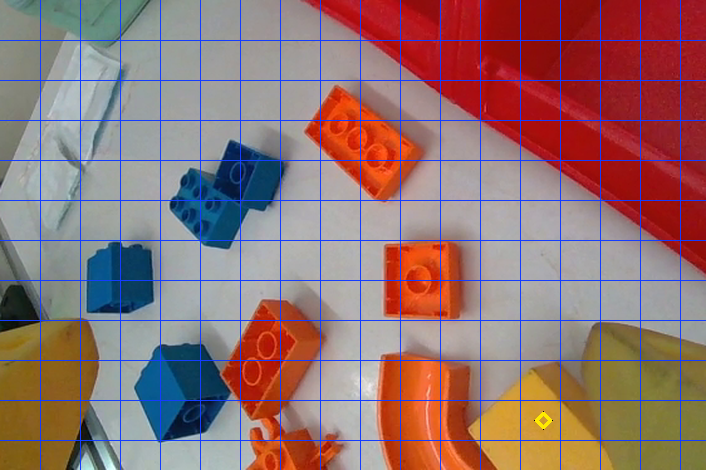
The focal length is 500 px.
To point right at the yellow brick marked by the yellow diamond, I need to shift 6.4 centimetres right and 6.7 centimetres down.
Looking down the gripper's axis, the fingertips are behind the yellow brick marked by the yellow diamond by 3.3 centimetres.
